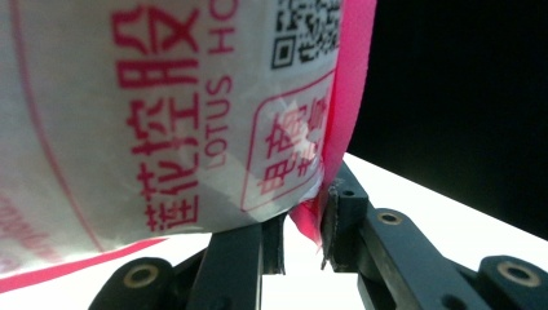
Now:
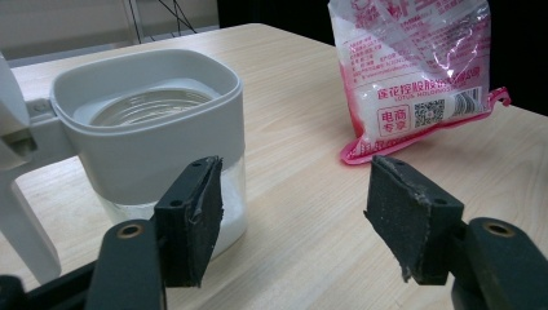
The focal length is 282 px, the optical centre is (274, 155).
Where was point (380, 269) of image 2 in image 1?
out of view
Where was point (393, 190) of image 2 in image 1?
on the gripper
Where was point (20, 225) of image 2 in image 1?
out of view
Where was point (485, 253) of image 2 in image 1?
on the gripper
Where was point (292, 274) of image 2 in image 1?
out of view
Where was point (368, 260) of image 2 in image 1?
out of view
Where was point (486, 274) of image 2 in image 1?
on the gripper
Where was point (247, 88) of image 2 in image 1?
hidden
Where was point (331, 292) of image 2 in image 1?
out of view
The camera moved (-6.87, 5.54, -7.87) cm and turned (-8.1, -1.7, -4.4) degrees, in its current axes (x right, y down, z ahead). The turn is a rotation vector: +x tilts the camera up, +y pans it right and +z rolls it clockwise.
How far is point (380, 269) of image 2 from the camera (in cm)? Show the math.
Match in image 1: out of view, so can't triangulate
Depth ≈ 17.4 cm
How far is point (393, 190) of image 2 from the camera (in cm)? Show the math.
Match in image 1: it moves with the camera, so can't triangulate
Depth ≈ 8.5 cm
